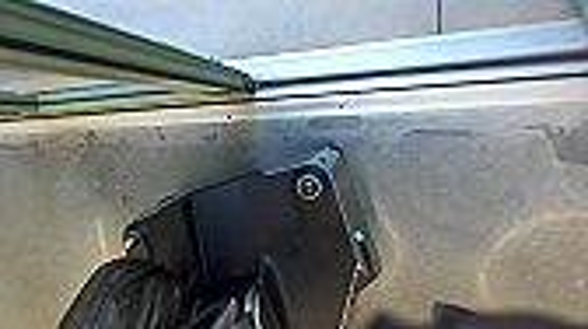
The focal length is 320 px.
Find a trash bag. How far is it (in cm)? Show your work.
Position in the image: (131, 299)
Edges: (78, 294), (183, 294)
Size in pixels = 183 − 78 = 105 px
True size ≈ 21.1 cm
Distance = focal length × true size / size in pixels = 320 × 21.1 / 105 = 64.3 cm
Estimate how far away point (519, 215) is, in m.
0.834
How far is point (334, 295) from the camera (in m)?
0.706
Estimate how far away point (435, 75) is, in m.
0.839
